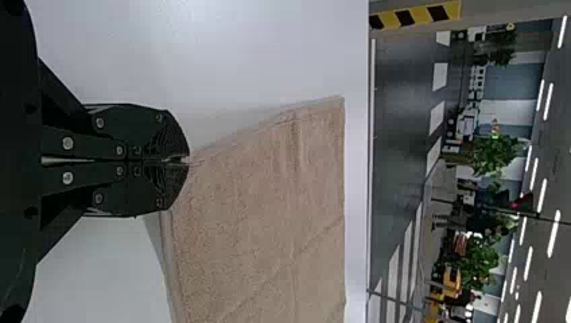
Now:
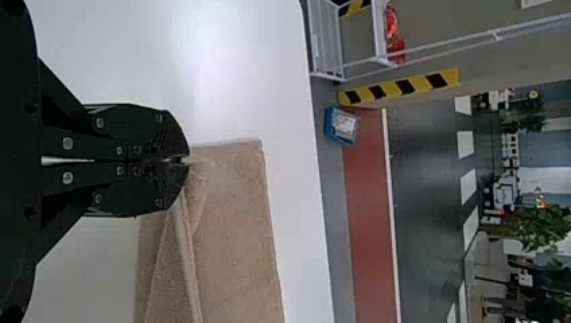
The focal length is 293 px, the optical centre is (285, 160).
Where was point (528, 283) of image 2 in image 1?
[470, 202]
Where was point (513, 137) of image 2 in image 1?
[482, 70]
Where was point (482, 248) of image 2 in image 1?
[440, 173]
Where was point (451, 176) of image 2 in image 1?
[424, 108]
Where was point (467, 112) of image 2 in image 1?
[446, 43]
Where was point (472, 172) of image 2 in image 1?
[441, 104]
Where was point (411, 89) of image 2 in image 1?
[410, 21]
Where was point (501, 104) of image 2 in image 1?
[479, 35]
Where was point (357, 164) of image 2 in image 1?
hidden
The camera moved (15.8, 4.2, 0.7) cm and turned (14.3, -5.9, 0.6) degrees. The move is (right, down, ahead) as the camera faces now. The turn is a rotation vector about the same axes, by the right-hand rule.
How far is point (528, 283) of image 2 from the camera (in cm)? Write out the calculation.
Match in image 1: (470, 202)
Lens distortion: small
With the camera's turn undone = (470, 202) rotated by (-14.3, 5.9, -0.6) degrees = (533, 285)
Parallax in x = 533 - 528 = 5 px, too small to triangulate
Depth by eye ≈ 660.1 cm
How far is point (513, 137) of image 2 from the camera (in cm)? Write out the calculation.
Match in image 1: (482, 70)
Lens distortion: small
With the camera's turn undone = (482, 70) rotated by (-14.3, 5.9, -0.6) degrees = (518, 140)
Parallax in x = 518 - 513 = 5 px, too small to triangulate
Depth by eye ≈ 1120.4 cm
